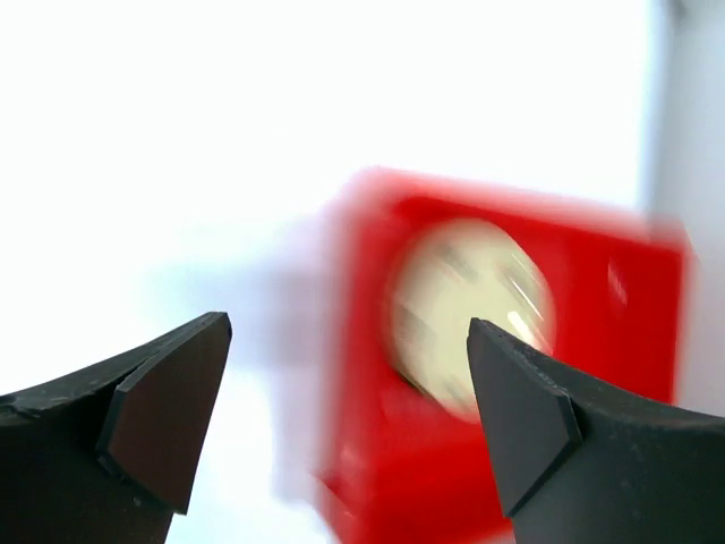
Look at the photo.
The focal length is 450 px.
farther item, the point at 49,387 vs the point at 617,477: the point at 49,387
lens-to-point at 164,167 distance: 11.3 inches
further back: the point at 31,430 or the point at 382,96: the point at 382,96
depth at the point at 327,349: 14.1 inches
